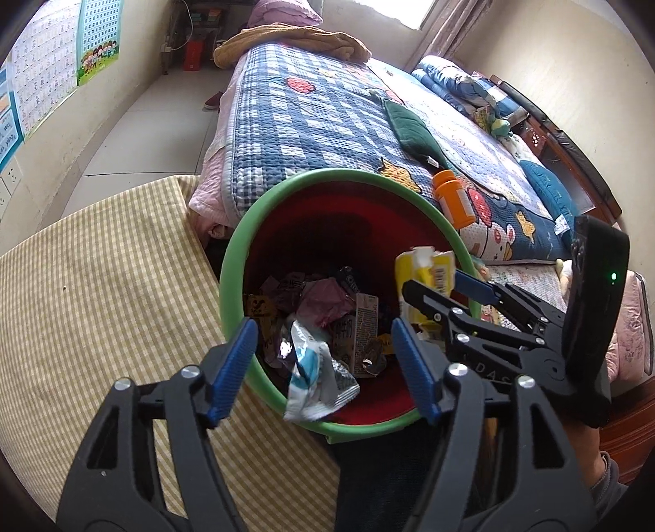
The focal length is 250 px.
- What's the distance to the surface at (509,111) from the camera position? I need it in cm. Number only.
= 137.9
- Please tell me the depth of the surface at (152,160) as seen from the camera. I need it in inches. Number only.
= 34.0
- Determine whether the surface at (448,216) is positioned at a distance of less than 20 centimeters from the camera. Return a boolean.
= false
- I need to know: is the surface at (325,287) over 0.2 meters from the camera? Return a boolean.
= true
